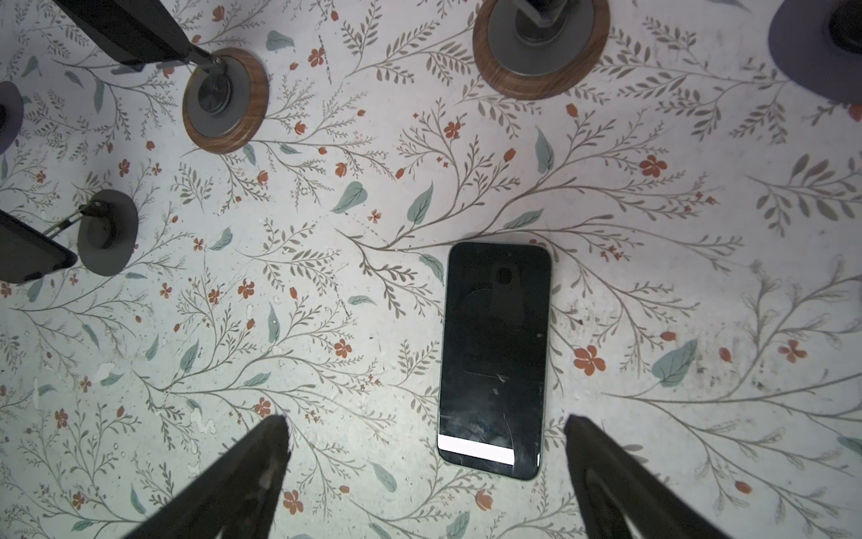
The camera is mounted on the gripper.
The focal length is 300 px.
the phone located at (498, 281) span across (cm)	7.0
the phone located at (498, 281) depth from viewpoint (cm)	20.7
